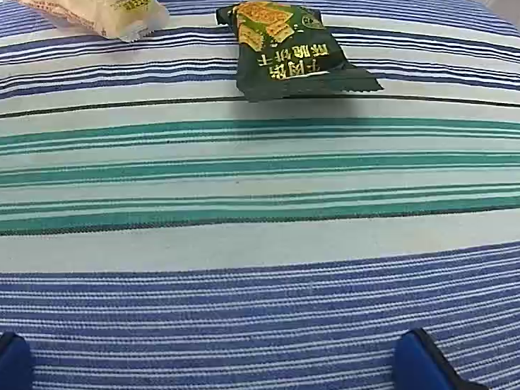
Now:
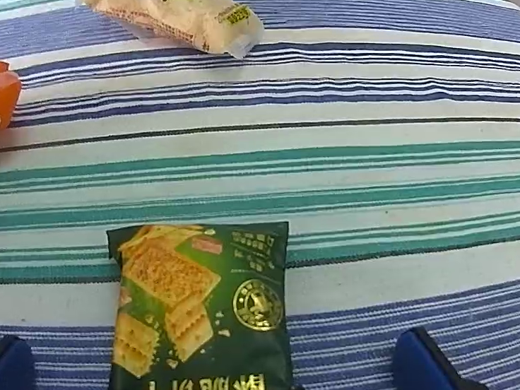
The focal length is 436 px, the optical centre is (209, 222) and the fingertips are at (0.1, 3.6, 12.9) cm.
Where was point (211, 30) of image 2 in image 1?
[107, 17]
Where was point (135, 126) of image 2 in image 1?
[30, 105]
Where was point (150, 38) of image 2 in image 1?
[65, 27]
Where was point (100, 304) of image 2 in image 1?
out of view
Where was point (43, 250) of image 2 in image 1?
out of view
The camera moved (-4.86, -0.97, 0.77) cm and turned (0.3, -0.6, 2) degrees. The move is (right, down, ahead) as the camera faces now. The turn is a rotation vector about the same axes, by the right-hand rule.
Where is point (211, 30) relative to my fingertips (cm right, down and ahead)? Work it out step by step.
Same point in image 1: (107, 17)
Lens distortion: too large to triangulate
Estimated depth ≈ 17.3 cm
Right of the camera ≈ 0.1 cm
Down from the camera ≈ -8.2 cm
From the fingertips = (right, down, depth) - fingertips = (0.1, -8.2, 17.3) - (0.1, 3.6, 12.9) = (0.0, -11.8, 4.4) cm
Between the fingers? no
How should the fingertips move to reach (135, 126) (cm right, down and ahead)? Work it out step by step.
Same point in image 1: (30, 105)
Lens distortion: too large to triangulate
Estimated depth ≈ 16.5 cm
Right of the camera = (x - centre x) × depth / focal length = (135 - 209) × 16.5 / 436 = -2.8 cm
Down from the camera = (y - centre y) × depth / focal length = (126 - 222) × 16.5 / 436 = -3.6 cm
From the fingertips = (right, down, depth) - fingertips = (-2.8, -3.6, 16.5) - (0.1, 3.6, 12.9) = (-2.9, -7.2, 3.6) cm
Between the fingers? no
